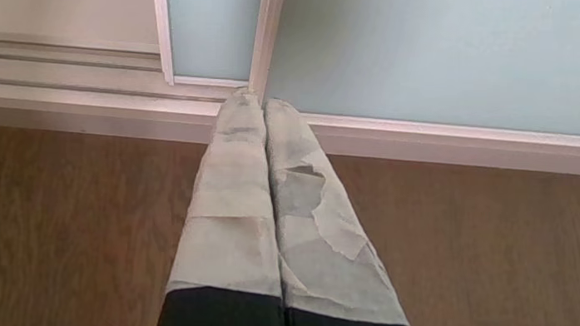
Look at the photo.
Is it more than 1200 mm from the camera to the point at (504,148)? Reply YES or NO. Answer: NO
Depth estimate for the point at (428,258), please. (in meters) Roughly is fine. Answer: Somewhere near 0.80 m.
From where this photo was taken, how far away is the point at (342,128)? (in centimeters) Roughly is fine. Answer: It's 77 cm away.
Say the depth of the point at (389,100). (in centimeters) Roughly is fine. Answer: The depth is 70 cm.
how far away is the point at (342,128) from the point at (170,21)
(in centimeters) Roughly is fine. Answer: Straight line: 29 cm.
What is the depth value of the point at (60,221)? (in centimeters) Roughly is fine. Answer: 71 cm from the camera.
